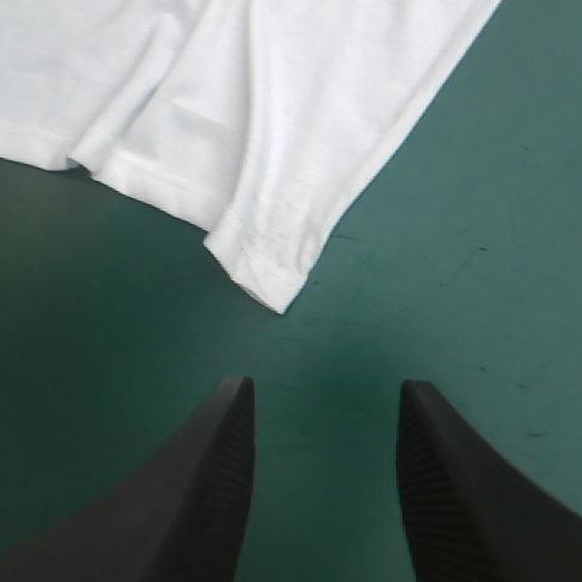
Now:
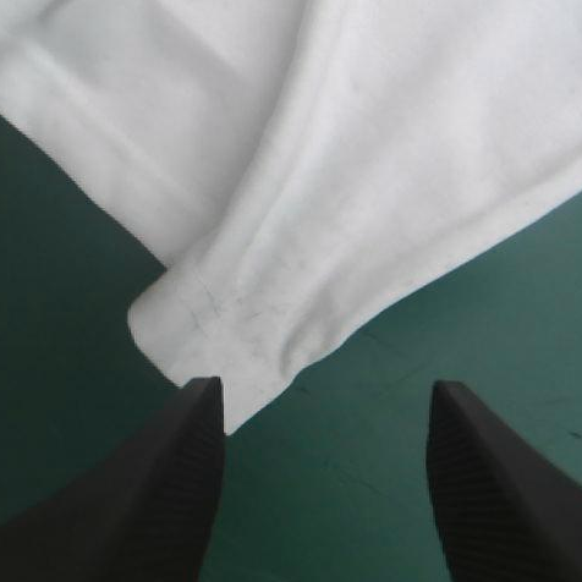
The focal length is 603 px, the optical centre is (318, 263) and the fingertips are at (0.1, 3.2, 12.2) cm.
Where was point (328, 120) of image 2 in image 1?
[277, 132]
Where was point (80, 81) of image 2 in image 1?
[148, 159]
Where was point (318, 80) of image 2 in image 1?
[265, 114]
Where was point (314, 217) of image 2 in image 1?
[287, 180]
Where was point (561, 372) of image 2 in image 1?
[456, 215]
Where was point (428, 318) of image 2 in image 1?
[369, 213]
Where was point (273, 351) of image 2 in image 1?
[290, 261]
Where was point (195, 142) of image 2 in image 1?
[213, 167]
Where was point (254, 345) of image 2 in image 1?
[278, 259]
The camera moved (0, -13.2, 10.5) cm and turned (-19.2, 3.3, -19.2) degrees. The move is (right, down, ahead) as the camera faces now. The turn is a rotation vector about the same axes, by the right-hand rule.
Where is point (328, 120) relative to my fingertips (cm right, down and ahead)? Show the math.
Match in image 1: (277, 132)
Lens distortion: small
Corrected for the turn = (277, 132) rotated by (19.2, -3.3, 19.2) degrees = (323, -117)
Disparity in y = -117 − 120 = -237 px
Pixels from centre = -117 − 263 = -380 px
Depth = (focal length × move down − pixels from centre × move ahead) / disparity = (603 × (-13.2) − (-380) × 10.5) / (-237) = (-7959.6 − (-3990)) / (-237) = -3969.6 / (-237) = 16.7 cm
Right of the camera = (x − centre x) × depth / focal length = (328 − 318) × 16.7 / 603 = 0.3 cm
Down from the camera = (y − centre y) × depth / focal length = (120 − 263) × 16.7 / 603 = -4.0 cm
From the fingertips = (right, down, depth) − fingertips = (0.3, -4.0, 16.7) − (0.1, 3.2, 12.2) = (0.2, -7.2, 4.5) cm
Is that point where the fingertips would close? no
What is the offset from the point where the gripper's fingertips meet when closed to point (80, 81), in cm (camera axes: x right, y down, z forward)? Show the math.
Match in image 1: (148, 159)
Lens distortion: small
Corrected for the turn = (148, 159) rotated by (19.2, -3.3, 19.2) degrees = (171, -140)
Disparity in y = -140 − 81 = -221 px
Pixels from centre = -140 − 263 = -403 px
Depth = (focal length × move down − pixels from centre × move ahead) / disparity = (603 × (-13.2) − (-403) × 10.5) / (-221) = (-7959.6 − (-4231.5)) / (-221) = -3728.1 / (-221) = 16.9 cm
Right of the camera = (x − centre x) × depth / focal length = (80 − 318) × 16.9 / 603 = -6.7 cm
Down from the camera = (y − centre y) × depth / focal length = (81 − 263) × 16.9 / 603 = -5.1 cm
From the fingertips = (right, down, depth) − fingertips = (-6.7, -5.1, 16.9) − (0.1, 3.2, 12.2) = (-6.8, -8.3, 4.7) cm
Is that point where the fingertips would close? no
